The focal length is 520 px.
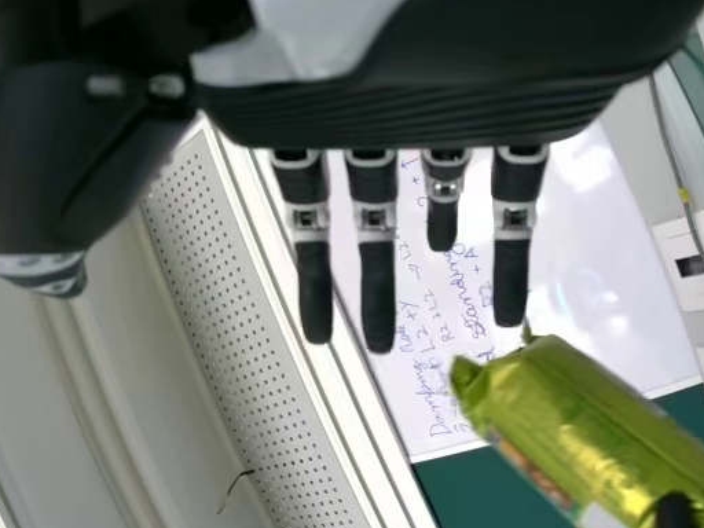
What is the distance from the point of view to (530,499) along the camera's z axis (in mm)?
663

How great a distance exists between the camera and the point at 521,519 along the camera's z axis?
26.51 inches

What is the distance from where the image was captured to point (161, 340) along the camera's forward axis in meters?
0.885

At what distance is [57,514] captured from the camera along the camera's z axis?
2.055 ft

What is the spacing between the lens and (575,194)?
0.560 m

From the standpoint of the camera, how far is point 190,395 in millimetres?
889

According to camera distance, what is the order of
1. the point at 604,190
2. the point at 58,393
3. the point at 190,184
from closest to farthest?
the point at 604,190
the point at 58,393
the point at 190,184

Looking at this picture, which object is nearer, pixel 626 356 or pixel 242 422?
pixel 626 356

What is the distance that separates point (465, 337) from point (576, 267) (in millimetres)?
182

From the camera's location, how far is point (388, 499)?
2.519ft

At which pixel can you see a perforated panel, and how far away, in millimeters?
[252,365], 859 millimeters

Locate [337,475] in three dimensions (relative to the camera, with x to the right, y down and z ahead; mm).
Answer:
(-28, 346, 809)

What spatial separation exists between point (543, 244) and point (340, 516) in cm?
56.9

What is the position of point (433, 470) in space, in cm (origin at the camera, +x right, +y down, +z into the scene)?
(12.0, 31.3, 73.9)

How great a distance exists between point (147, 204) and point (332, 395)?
489 millimetres

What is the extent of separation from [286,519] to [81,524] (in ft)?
1.260

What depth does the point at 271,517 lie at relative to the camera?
2.998 feet
